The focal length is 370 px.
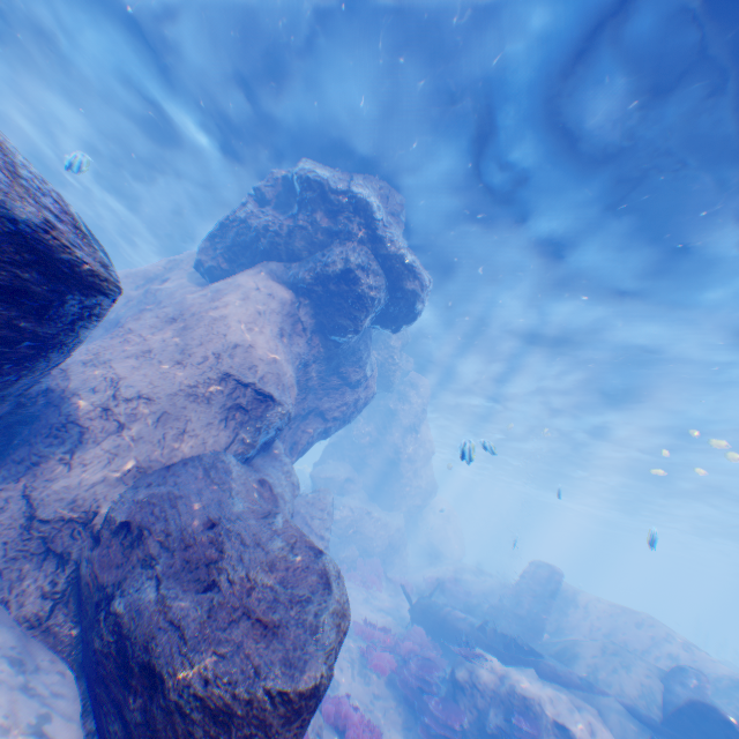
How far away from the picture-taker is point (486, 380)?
75.0ft

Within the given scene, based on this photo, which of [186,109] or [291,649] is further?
[186,109]

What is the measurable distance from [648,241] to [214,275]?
1273 centimetres

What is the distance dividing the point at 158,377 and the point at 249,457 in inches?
100

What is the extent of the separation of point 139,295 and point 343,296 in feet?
23.2

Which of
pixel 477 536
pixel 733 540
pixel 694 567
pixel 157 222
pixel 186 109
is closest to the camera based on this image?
pixel 186 109

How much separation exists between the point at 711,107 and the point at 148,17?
1316cm

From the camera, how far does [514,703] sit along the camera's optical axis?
9664 millimetres

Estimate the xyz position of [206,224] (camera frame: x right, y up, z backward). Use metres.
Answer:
(-7.75, 6.87, -17.52)

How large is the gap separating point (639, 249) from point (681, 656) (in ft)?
49.6

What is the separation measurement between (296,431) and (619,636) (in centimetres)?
1604

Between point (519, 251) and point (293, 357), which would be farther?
point (519, 251)

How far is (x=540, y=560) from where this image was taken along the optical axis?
18766mm

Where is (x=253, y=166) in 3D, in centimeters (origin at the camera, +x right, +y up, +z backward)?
(-408, 713, -1300)

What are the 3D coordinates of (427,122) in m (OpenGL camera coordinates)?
(1.49, 6.31, -9.46)

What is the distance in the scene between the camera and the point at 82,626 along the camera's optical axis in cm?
461

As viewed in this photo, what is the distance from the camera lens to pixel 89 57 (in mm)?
11156

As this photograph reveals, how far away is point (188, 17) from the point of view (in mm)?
9109

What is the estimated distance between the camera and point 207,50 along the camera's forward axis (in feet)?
31.8

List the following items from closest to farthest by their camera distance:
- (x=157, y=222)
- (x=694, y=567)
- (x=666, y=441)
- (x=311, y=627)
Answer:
(x=311, y=627) < (x=157, y=222) < (x=666, y=441) < (x=694, y=567)

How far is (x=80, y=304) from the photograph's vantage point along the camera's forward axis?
3816mm

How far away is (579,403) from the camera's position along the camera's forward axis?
70.2 ft

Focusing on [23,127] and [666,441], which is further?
[666,441]
